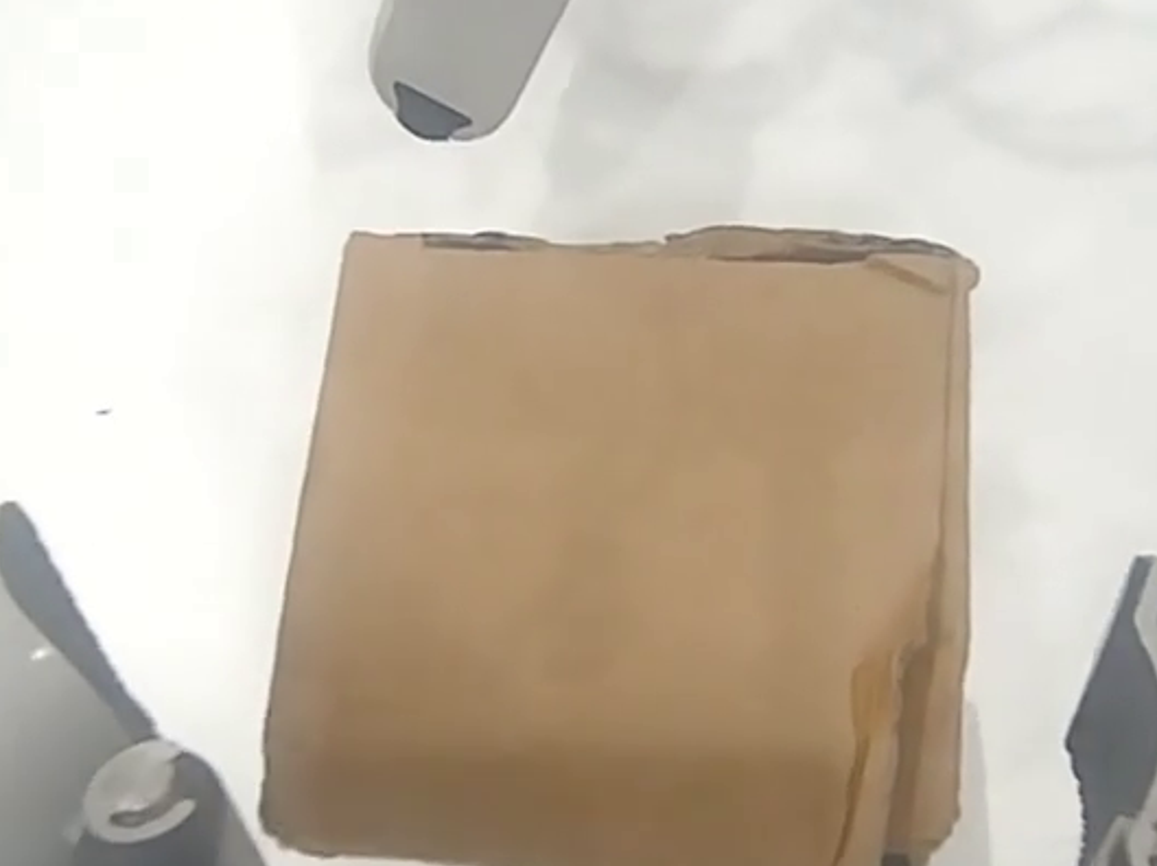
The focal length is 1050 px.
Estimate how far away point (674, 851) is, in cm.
12.1
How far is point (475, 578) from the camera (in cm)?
12.8
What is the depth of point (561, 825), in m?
0.12
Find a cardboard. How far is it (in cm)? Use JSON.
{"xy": [626, 602], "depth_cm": 12.6}
